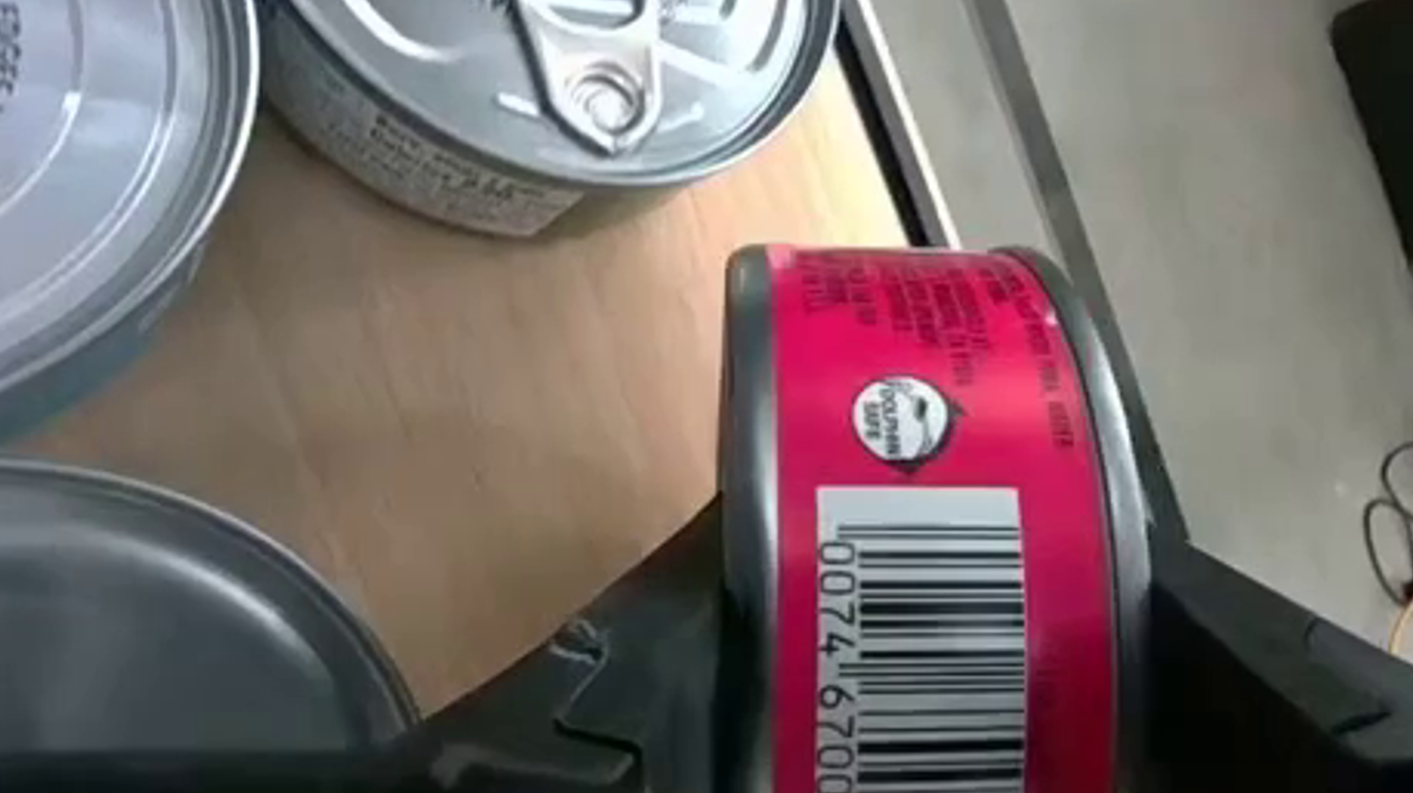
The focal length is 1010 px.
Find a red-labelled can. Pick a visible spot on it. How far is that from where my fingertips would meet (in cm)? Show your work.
Where the fingertips would meet: at (932, 543), depth ~ 10.9 cm
Red-labelled can: at (933, 485), depth ~ 8.1 cm
Ahead = object depth - fingertip depth = 8.1 - 10.9 = -2.8 cm
Right of the fingertips ~ -0.3 cm
Down from the fingertips ~ -0.9 cm
Total distance = sqrt(ahead**2 + right**2 + down**2) = sqrt((-2.8)**2 + (-0.3)**2 + (-0.9)**2) = 3.0 cm
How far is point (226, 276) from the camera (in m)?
0.131
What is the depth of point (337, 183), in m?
0.140
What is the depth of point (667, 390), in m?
0.165
